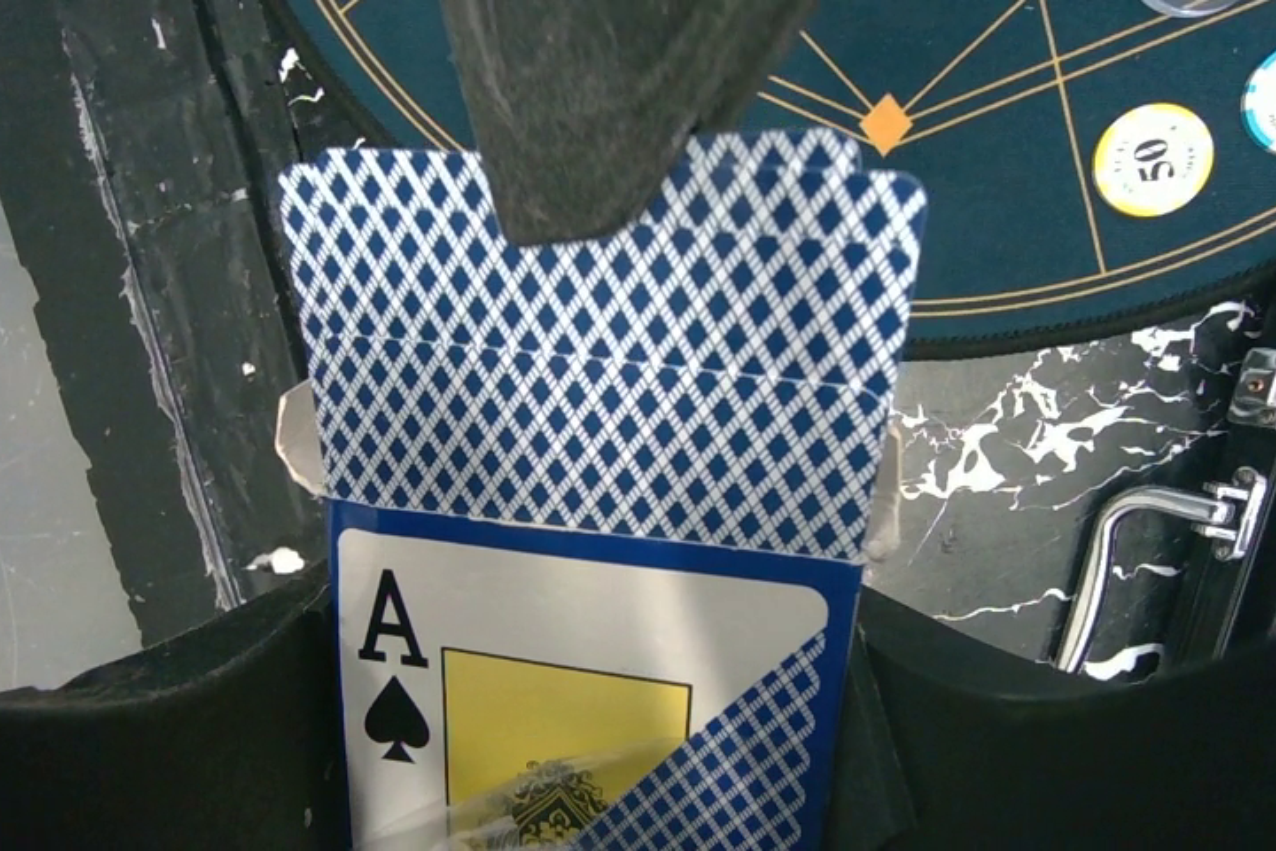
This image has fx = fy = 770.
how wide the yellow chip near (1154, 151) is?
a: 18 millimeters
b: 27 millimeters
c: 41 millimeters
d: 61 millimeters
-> c
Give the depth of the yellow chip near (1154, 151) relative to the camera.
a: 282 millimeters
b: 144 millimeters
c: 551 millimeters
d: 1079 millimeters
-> a
